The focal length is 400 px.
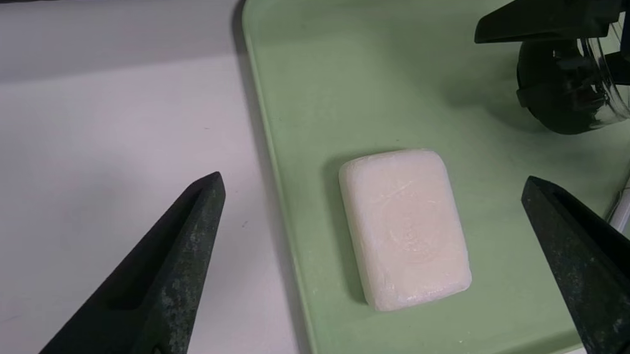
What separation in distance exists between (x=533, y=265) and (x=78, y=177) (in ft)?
0.92

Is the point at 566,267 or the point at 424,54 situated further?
the point at 424,54

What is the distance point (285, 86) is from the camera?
0.26 m

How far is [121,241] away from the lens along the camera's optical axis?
0.744 feet

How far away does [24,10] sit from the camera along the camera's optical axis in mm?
252

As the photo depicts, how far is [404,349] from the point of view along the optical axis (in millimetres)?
227

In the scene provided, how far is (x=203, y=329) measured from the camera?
0.22 meters

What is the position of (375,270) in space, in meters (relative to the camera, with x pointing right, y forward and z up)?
(0.033, 0.211, -0.050)

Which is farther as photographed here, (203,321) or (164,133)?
(164,133)

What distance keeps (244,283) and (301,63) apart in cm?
14.1

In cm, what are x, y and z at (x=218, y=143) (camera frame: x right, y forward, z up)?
(-5.7, 24.6, 2.0)

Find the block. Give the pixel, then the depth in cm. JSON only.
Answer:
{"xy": [407, 227], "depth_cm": 21.7}

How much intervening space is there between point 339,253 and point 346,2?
16.9 centimetres

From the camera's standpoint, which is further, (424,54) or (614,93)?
(424,54)

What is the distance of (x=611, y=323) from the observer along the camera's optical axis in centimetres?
7.8

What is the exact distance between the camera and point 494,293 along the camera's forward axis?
0.793 ft

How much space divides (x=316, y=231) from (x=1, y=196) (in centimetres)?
17.1

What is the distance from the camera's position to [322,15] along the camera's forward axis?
273mm
